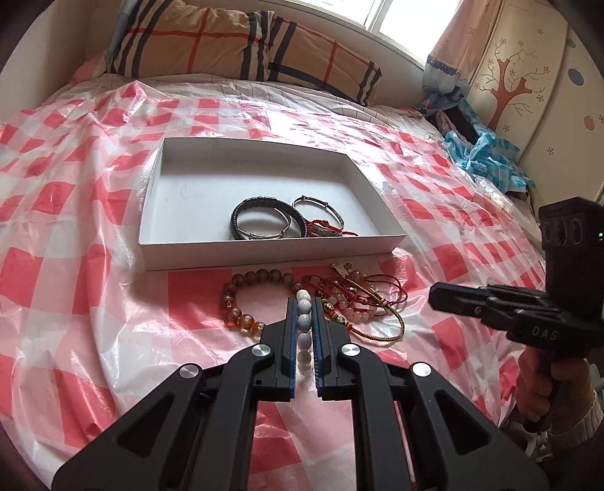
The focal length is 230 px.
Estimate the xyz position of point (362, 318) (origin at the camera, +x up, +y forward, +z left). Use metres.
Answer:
(-0.068, 0.204, -0.058)

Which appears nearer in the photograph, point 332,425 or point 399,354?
point 332,425

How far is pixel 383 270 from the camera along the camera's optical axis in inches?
10.54

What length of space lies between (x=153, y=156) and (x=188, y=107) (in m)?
0.302

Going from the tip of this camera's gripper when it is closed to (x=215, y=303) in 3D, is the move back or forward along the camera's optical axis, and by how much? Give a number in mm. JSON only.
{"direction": "forward", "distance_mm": 42}

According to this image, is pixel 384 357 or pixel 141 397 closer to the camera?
pixel 141 397

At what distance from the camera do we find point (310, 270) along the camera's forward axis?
22.9cm

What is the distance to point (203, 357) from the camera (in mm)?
128

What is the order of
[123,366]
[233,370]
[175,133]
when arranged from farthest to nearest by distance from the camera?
1. [175,133]
2. [123,366]
3. [233,370]

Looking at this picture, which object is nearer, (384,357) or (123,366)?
(123,366)

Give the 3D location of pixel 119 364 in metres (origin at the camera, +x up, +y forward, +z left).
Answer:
(-0.070, 0.093, 0.107)

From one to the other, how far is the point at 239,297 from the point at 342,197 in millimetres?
225

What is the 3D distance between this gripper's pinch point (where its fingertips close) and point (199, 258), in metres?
0.099

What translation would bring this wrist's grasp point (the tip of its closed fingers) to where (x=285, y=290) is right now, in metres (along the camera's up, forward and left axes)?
(-0.004, 0.071, 0.012)

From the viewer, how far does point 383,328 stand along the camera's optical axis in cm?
19.3

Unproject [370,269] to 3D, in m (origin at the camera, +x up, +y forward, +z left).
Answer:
(-0.027, 0.262, -0.082)

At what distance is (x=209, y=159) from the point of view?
29.0 centimetres

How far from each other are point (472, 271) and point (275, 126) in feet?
1.625

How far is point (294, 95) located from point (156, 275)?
777 millimetres

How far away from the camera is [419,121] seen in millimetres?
1036

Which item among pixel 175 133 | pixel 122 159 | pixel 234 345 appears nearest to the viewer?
pixel 234 345

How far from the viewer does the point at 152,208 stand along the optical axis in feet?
0.670

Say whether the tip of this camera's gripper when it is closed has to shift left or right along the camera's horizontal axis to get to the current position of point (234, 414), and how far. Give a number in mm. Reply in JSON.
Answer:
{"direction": "left", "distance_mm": 17}

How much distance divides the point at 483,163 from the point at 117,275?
4.176ft

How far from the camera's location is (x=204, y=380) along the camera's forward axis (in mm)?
66

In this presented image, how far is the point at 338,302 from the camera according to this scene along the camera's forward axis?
21.2 cm

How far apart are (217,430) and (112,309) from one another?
13.5cm
